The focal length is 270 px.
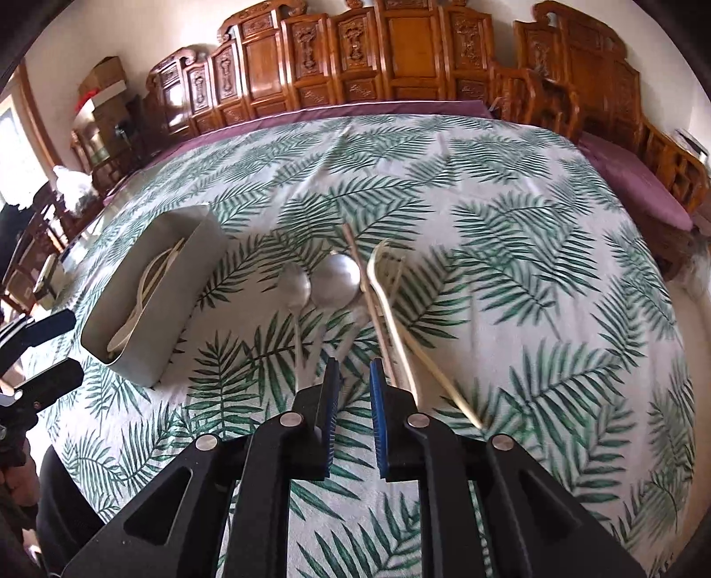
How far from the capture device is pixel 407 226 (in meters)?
0.27

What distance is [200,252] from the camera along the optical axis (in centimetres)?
25.1

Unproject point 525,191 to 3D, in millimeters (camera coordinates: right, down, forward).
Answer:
(223, -142, 285)

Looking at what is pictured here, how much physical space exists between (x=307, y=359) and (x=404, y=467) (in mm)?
145

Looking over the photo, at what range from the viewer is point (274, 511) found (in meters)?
0.04

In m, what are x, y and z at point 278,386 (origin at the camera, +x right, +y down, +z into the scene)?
(-0.056, 0.064, 0.191)

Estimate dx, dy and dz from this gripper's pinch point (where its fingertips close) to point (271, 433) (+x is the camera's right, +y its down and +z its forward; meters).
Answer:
(-0.025, 0.002, -0.060)

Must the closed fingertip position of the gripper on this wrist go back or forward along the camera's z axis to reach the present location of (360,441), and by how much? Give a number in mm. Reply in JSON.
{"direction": "forward", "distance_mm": 32}

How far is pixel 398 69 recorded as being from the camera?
2.715ft

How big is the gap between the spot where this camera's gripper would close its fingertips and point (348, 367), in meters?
0.07

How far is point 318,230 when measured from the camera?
0.29 m

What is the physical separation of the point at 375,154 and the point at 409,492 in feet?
1.37

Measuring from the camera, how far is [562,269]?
210 millimetres

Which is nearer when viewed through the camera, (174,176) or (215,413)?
(215,413)

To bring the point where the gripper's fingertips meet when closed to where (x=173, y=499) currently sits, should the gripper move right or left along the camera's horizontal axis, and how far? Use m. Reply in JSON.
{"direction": "left", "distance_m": 0.047}

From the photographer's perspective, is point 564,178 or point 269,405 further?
point 564,178

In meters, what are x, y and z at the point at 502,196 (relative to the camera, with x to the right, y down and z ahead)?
(0.181, -0.126, 0.282)

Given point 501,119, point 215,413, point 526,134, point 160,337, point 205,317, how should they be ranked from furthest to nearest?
point 501,119 > point 526,134 > point 205,317 > point 160,337 > point 215,413

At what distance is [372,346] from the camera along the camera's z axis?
0.20m

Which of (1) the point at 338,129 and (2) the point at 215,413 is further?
(1) the point at 338,129

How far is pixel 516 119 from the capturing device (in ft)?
1.84

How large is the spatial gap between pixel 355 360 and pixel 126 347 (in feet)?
0.63

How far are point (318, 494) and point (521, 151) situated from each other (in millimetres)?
532

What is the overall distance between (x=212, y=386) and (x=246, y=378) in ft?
0.11

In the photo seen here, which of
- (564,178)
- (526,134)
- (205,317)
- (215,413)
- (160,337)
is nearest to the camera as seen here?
(215,413)

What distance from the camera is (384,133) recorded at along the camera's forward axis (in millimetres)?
431

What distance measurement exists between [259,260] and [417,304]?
0.17m
